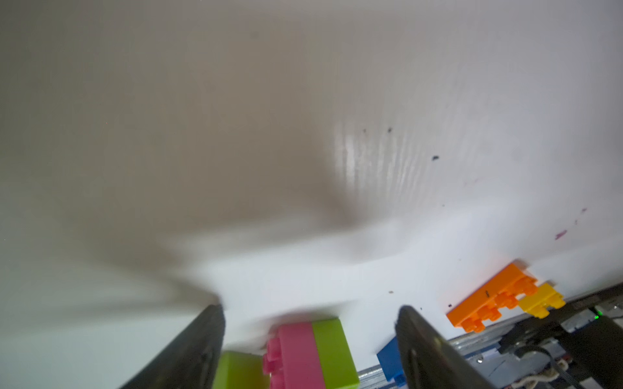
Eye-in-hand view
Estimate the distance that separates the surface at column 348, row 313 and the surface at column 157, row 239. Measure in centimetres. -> 11.2 cm.
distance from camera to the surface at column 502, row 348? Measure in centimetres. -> 27.4 cm.
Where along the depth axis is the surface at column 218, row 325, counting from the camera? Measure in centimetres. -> 9.0 cm.
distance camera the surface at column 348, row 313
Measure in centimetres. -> 13.3 cm.
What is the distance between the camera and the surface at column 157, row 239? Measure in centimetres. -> 7.0 cm.
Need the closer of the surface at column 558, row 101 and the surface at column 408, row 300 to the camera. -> The surface at column 558, row 101.
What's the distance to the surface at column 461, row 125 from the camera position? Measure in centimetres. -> 7.1 cm.
